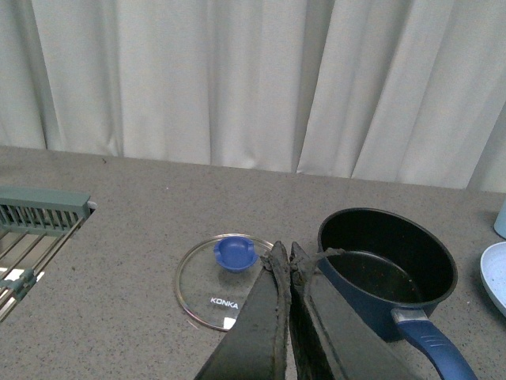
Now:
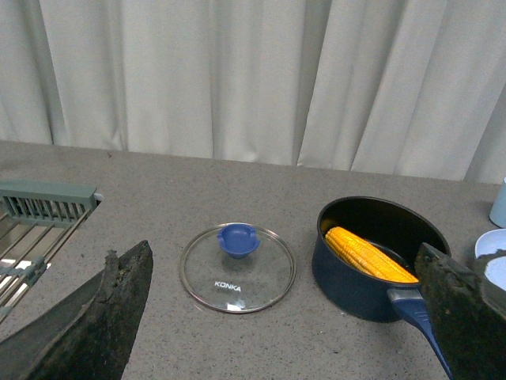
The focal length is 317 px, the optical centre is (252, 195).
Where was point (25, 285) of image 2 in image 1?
[13, 299]
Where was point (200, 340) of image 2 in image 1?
[195, 361]
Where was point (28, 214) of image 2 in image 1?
[20, 222]
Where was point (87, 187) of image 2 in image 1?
[80, 194]
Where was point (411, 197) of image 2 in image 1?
[413, 206]
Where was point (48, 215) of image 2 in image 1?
[40, 223]
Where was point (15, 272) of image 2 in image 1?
[4, 284]
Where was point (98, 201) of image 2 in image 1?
[91, 209]
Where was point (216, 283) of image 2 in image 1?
[212, 300]
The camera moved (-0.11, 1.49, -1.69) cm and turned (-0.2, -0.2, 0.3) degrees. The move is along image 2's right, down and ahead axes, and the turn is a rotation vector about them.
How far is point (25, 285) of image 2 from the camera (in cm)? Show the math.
In image 1: (13, 299)
Lens distortion: small
Without the rotation = (13, 299) rotated by (0.2, 0.2, -0.3) degrees = (16, 299)
Shift in y = 299 − 285 = 14 px
Pixels from centre = 299 − 195 = 104 px
Depth = (focal length × move down − pixels from centre × move ahead) ÷ shift = (317 × 1.49 − 104 × (-1.69)) ÷ 14 = (472.33 − (-175.76)) ÷ 14 = 648.09 ÷ 14 = 46.3 cm
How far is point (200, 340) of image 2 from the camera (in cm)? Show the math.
In image 1: (195, 361)
Lens distortion: small
Without the rotation = (195, 361) rotated by (0.2, 0.2, -0.3) degrees = (197, 360)
Shift in y = 360 − 340 = 20 px
Pixels from centre = 360 − 195 = 165 px
Depth = (focal length × move down − pixels from centre × move ahead) ÷ shift = (317 × 1.49 − 165 × (-1.69)) ÷ 20 = (472.33 − (-278.85)) ÷ 20 = 751.18 ÷ 20 = 37.6 cm
